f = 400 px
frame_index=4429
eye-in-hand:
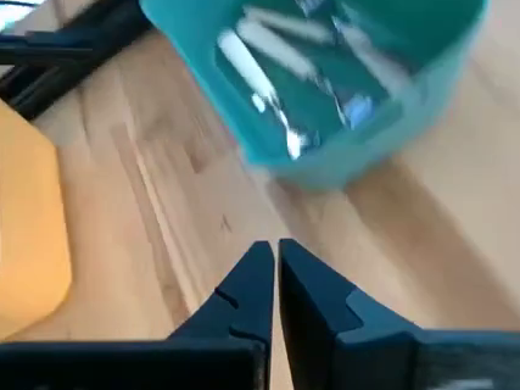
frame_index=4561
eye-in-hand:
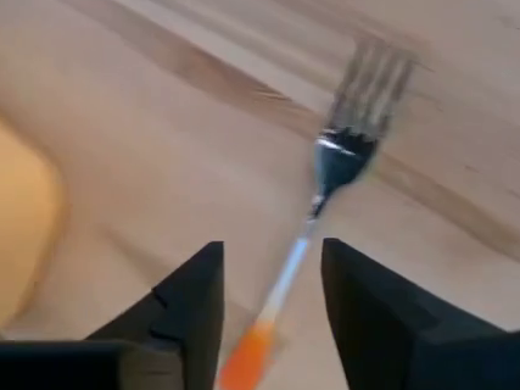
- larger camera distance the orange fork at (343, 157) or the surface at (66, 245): the surface at (66, 245)
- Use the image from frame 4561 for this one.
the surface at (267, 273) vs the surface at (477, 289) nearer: the surface at (477, 289)
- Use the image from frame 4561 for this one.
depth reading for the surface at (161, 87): 7.1 inches
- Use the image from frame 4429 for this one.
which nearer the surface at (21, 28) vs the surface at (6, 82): the surface at (6, 82)
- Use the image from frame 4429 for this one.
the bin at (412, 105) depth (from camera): 7.9 inches
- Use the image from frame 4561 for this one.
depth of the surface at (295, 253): 7.0 inches
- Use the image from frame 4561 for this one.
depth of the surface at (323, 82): 6.2 inches
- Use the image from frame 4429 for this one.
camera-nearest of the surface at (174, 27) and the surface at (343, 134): the surface at (343, 134)
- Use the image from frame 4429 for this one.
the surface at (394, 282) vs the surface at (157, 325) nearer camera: the surface at (394, 282)
